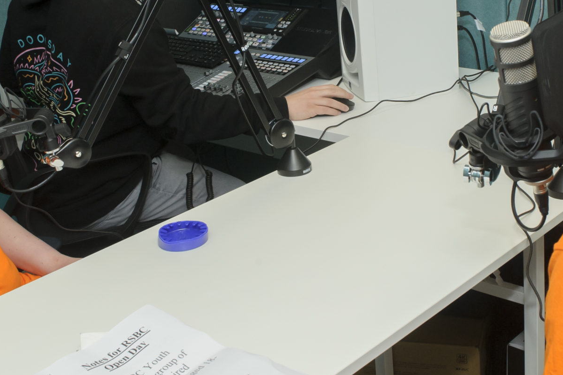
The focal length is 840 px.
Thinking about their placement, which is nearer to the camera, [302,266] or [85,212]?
[302,266]

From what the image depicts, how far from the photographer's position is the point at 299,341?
1232 mm

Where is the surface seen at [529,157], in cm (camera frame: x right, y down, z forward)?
(36, -4, 122)

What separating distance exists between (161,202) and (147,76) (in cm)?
37

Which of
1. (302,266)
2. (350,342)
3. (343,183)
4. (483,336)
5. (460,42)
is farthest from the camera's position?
(460,42)

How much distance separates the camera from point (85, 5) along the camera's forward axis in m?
1.92

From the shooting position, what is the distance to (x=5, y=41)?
2118mm

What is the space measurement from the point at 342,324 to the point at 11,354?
0.49 meters

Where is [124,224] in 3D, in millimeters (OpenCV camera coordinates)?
(-380, 86, 2062)

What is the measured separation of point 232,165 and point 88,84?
1.32 meters

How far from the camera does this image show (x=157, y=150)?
6.94 ft

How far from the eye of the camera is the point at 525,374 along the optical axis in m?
1.80

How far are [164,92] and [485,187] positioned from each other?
757 millimetres

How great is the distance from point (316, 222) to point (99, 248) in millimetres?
776

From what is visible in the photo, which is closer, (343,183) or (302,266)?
(302,266)

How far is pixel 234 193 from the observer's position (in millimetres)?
1760

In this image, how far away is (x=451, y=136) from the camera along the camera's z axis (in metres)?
1.86

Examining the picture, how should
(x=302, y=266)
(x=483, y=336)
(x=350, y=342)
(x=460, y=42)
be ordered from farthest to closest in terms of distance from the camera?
(x=460, y=42), (x=483, y=336), (x=302, y=266), (x=350, y=342)

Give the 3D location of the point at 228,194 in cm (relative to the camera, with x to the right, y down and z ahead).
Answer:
(-11, 1, 176)

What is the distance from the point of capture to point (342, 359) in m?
1.18

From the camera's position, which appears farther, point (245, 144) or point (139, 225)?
point (245, 144)

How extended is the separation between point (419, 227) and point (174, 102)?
0.70 metres

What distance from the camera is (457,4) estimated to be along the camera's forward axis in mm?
2402
